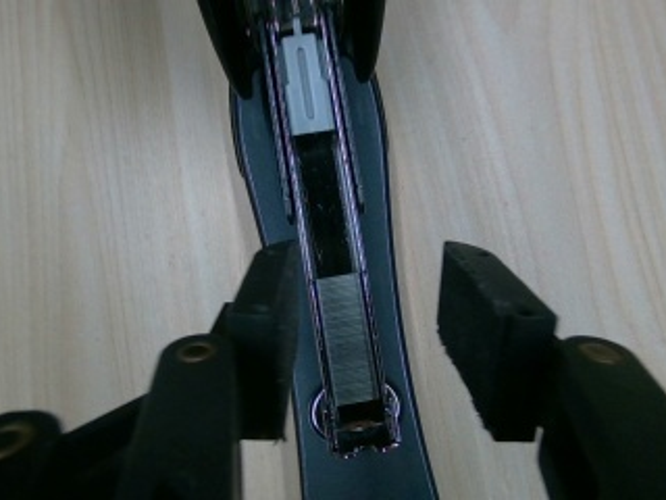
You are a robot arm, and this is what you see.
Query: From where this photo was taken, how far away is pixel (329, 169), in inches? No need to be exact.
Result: About 5 in.
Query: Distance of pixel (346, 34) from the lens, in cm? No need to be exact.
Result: 13 cm, roughly.
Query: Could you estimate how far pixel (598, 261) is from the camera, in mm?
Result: Maybe 166 mm.
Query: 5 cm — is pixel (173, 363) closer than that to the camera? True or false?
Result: false
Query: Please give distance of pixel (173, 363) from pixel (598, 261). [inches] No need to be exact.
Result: ~6 in
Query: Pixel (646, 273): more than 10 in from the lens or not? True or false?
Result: false
